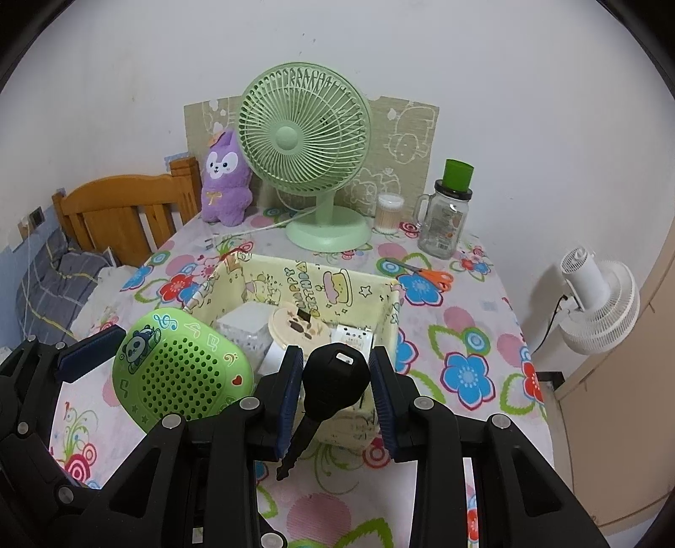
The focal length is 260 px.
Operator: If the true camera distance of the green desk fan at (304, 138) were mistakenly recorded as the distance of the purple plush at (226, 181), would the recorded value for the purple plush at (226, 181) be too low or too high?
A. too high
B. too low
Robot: B. too low
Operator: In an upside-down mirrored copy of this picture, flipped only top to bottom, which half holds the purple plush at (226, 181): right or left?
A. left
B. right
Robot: A. left
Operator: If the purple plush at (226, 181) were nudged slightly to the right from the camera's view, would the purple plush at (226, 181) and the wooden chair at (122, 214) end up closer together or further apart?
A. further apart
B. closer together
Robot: A. further apart
